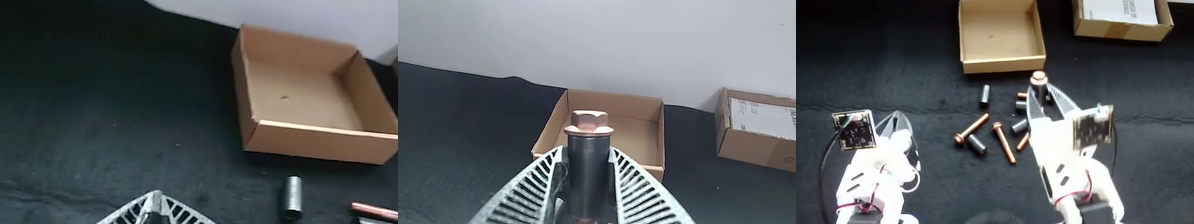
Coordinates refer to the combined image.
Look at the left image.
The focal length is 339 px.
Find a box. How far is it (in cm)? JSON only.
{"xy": [320, 139], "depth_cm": 30.4}
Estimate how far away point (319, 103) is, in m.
0.370
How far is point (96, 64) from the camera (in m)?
0.327
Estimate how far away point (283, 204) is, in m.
0.269
